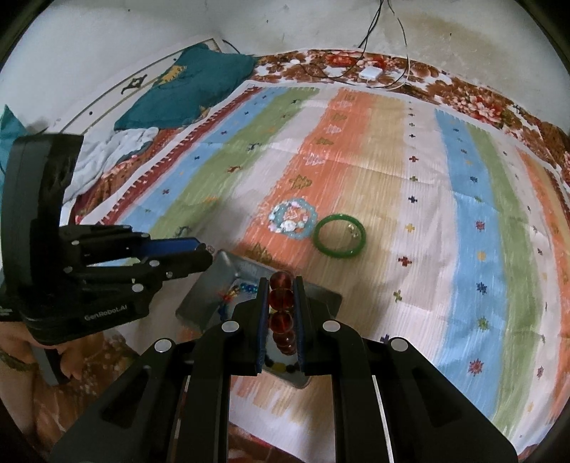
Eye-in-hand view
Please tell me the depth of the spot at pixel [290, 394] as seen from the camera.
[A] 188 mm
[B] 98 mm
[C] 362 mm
A
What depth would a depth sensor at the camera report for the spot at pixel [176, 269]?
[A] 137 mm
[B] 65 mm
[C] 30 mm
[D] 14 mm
A
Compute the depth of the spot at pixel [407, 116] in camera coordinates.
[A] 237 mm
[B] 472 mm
B
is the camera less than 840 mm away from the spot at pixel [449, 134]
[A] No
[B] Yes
B
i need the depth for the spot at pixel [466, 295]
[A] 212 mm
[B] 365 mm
A
